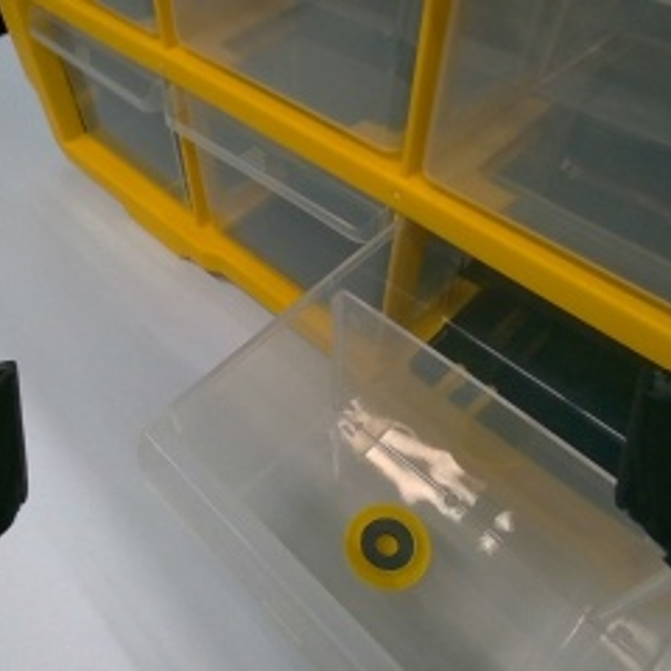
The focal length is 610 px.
What depth would a depth sensor at the camera report for the yellow disc? [centimetres] It's roughly 21.9 cm from the lens.
Please work out how wide the yellow disc is. [centimetres] It measures about 2.9 cm.
